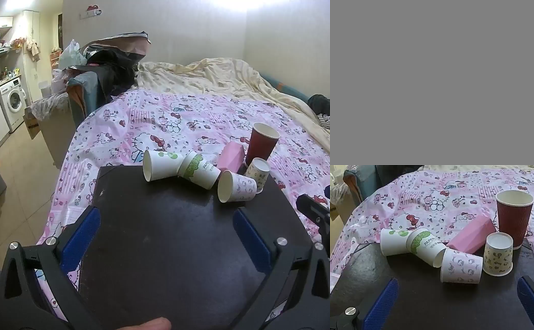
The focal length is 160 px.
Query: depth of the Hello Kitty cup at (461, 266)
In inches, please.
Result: ~10.9 in
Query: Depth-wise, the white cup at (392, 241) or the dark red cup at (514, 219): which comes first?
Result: The dark red cup
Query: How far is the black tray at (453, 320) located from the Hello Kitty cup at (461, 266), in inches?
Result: ~3.9 in
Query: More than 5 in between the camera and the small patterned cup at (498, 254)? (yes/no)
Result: Yes
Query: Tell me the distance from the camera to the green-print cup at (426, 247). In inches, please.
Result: ~13.2 in
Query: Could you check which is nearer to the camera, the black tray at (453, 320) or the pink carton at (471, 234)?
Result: The black tray
